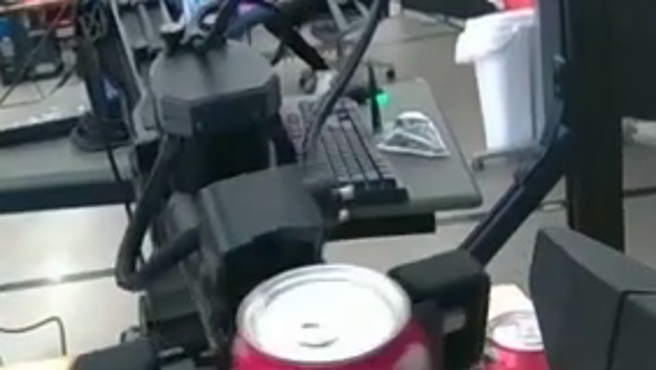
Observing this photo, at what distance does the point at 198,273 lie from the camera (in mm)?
319

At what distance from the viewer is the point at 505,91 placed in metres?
3.57

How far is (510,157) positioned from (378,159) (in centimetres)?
268.1

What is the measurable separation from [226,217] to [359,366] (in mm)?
94

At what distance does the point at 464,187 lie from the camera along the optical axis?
1015mm

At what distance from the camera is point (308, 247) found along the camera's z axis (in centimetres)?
30.6

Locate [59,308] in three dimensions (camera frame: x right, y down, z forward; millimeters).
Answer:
(-955, 444, 2590)

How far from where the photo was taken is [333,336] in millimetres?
242

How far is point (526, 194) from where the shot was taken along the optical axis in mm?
669

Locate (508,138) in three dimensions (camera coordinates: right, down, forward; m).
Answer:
(0.794, -0.219, 3.652)

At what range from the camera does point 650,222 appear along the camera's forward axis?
2.91 meters

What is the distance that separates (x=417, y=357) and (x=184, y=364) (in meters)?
0.10

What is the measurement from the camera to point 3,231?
10.613 feet

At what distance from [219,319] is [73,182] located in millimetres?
748

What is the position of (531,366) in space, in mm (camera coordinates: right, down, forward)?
(140, 128, 584)

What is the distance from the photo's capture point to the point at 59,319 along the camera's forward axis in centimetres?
250.0
